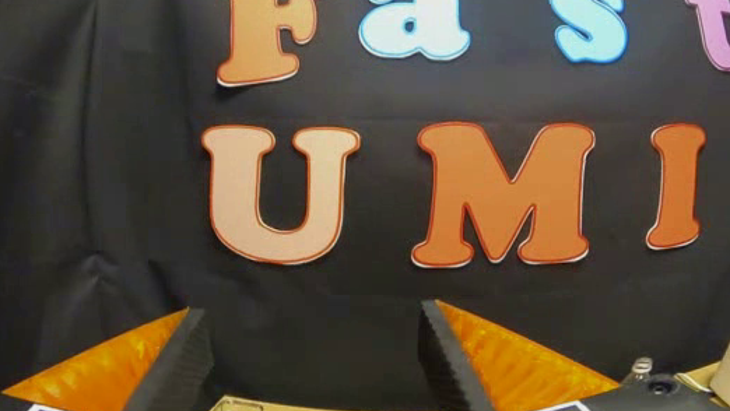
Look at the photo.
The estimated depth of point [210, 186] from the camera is 930 mm.
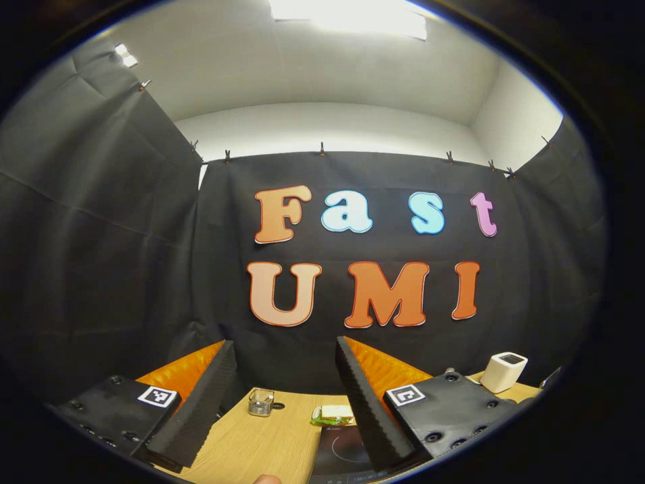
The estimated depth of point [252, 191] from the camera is 1141 mm.
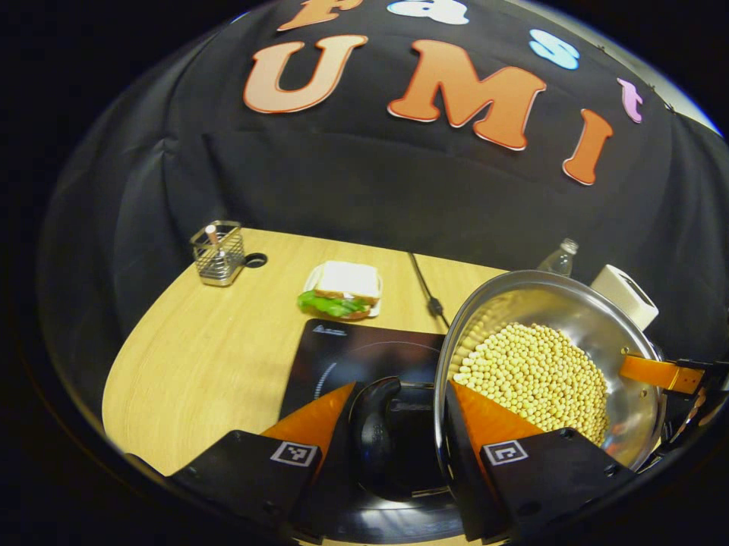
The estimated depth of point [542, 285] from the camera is 204 mm.
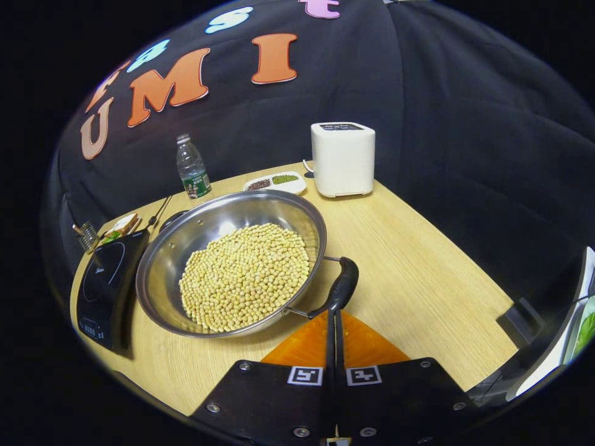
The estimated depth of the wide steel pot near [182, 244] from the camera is 303 mm.
